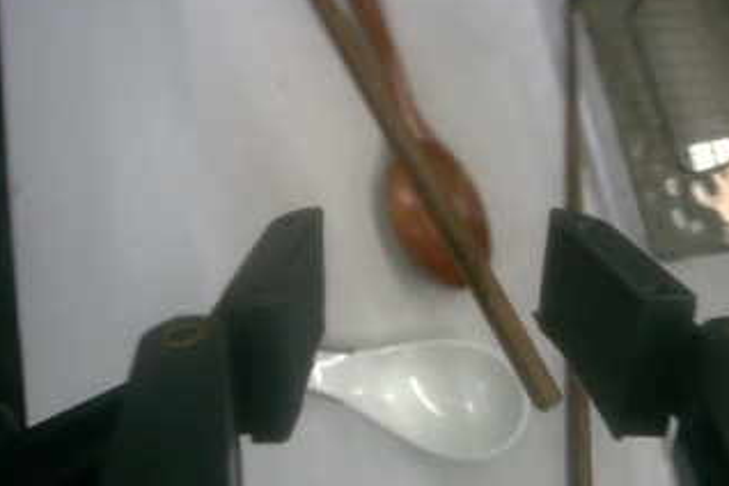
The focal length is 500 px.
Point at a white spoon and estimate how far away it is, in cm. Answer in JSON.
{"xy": [439, 388], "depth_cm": 18.8}
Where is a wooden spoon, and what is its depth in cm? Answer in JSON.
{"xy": [418, 234], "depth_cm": 19.5}
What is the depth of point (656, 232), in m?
0.233
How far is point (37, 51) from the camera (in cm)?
19.1
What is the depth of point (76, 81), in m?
0.192
